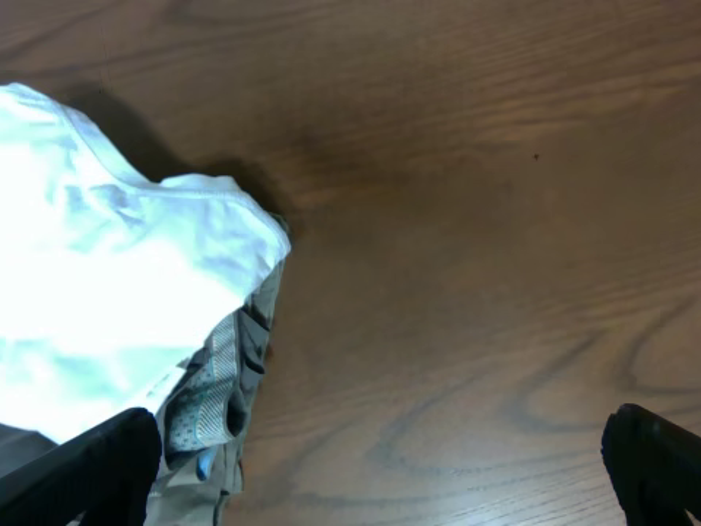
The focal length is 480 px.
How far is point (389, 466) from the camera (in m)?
0.385
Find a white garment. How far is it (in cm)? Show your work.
Pixel: (85, 265)
Opposite edges: (9, 424), (126, 161)
Size in the image = sqrt((126 - 9)^2 + (424 - 161)^2) = 288 px
Physical size: about 19.2 cm
Depth = focal length * physical size / size in the image = 480 * 19.2 / 288 = 32.0 cm
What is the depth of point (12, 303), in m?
0.314
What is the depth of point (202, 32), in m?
0.474
